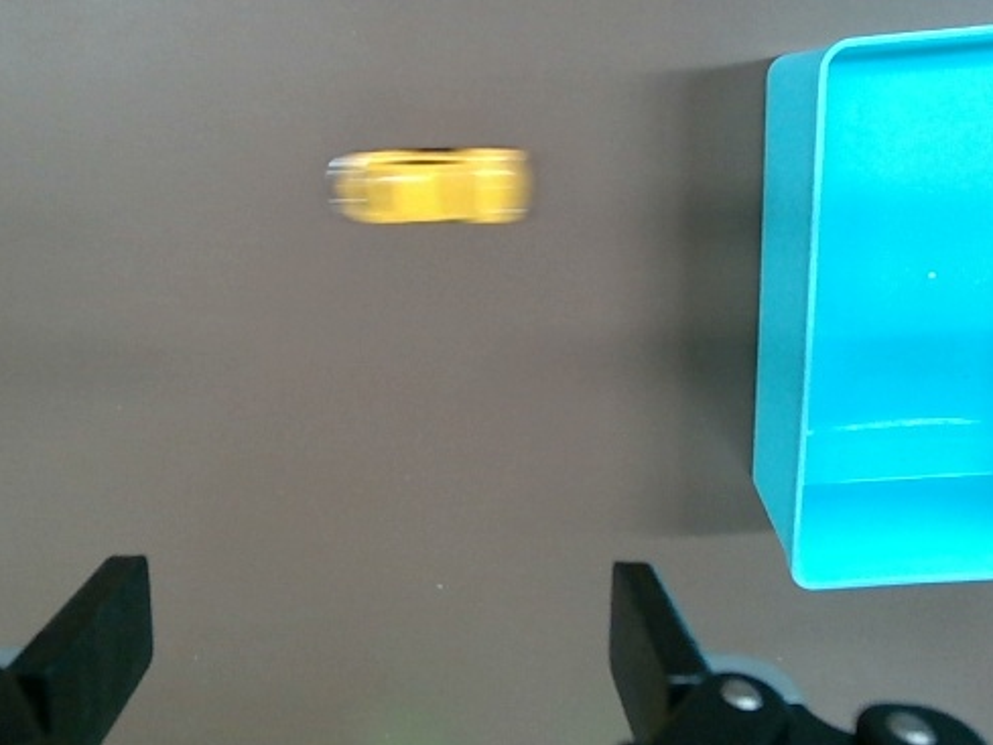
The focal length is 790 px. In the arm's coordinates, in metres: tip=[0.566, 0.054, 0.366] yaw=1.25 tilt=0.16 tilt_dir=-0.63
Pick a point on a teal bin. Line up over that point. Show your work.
Teal bin: pixel (784, 313)
Where the gripper would land: (445, 233)
Offset right in the picture ≈ 0.207 m
Offset up in the picture ≈ -0.040 m
Picture right, in the arm's axes = (cos(yaw), sin(yaw)) = (cos(1.25), sin(1.25)) = (0.315, 0.949)
Picture up, in the arm's axes = (-sin(yaw), cos(yaw)) = (-0.949, 0.315)
Move = offset right * picture right + offset up * picture up = 0.207 * (0.315, 0.949) + (-0.040) * (-0.949, 0.315) = (0.103, 0.184) m
Goal = tip + move = (0.566, 0.054) + (0.103, 0.184) = (0.669, 0.238) m
Distance to move = sqrt(0.103^2 + 0.184^2) = 0.211 m
Lined up before moving (within 0.02 m)? 0.211 >= 0.02, so no
